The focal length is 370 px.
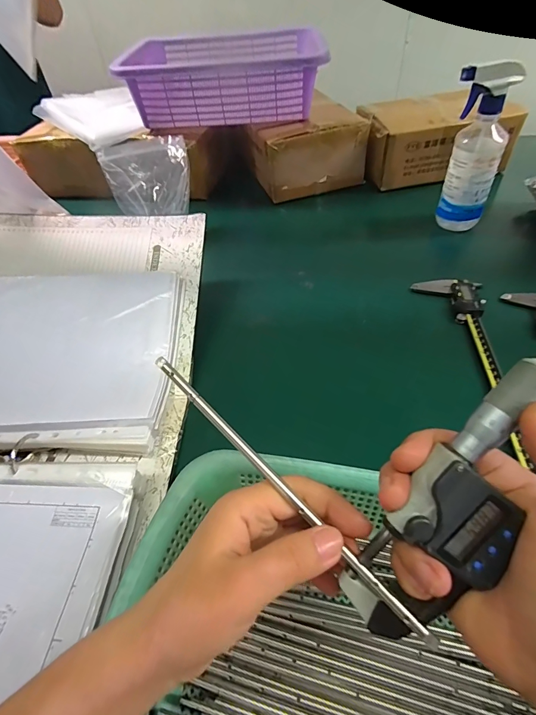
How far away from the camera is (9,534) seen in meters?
0.307

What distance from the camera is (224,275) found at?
0.550 meters

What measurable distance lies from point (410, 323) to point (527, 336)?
135 mm

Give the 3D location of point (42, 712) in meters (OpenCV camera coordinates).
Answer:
(-0.094, 0.149, 0.154)

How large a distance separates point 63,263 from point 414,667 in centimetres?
57.5

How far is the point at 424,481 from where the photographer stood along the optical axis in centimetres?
16.0

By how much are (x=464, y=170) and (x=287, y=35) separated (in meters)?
0.569

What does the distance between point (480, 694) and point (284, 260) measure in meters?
0.550

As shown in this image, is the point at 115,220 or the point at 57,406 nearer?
the point at 57,406

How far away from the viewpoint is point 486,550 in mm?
160

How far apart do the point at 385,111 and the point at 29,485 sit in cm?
86.3

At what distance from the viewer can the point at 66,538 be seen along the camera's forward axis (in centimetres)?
30.0

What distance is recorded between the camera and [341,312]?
512 mm

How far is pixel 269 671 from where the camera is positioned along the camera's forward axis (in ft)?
0.802

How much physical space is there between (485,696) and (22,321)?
0.561m

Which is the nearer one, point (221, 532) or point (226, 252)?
point (221, 532)

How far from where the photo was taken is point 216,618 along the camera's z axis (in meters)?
0.146

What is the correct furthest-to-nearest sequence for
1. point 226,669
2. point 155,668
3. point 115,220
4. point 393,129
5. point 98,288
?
1. point 393,129
2. point 115,220
3. point 98,288
4. point 226,669
5. point 155,668

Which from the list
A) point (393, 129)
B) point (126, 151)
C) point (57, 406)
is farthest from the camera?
point (393, 129)

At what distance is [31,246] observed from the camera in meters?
0.528

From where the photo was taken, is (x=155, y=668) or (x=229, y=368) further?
(x=229, y=368)

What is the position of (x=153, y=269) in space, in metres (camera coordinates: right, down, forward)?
(-0.158, -0.123, 0.509)

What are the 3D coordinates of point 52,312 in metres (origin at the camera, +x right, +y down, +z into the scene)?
(-0.277, -0.058, 0.471)
